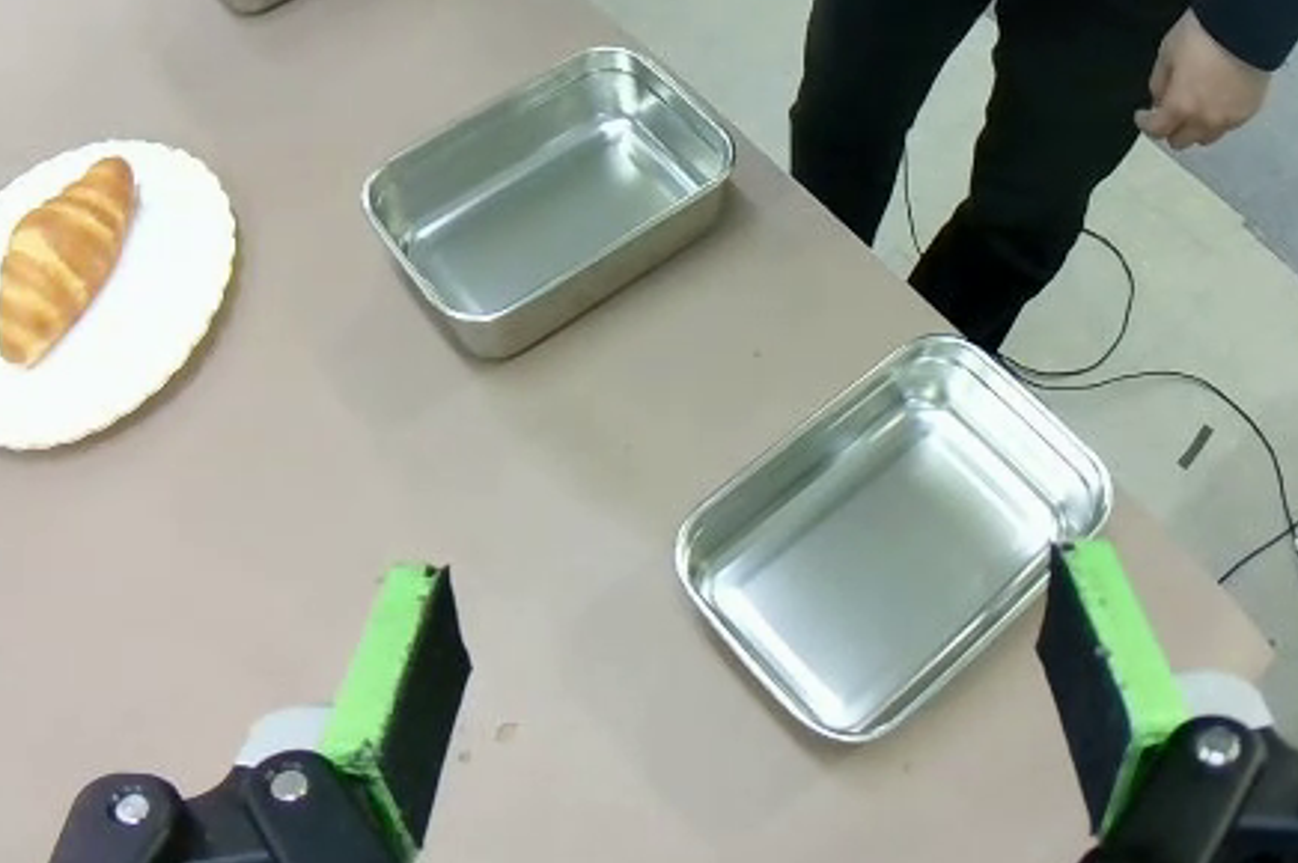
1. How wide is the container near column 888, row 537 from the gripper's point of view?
0.184 metres
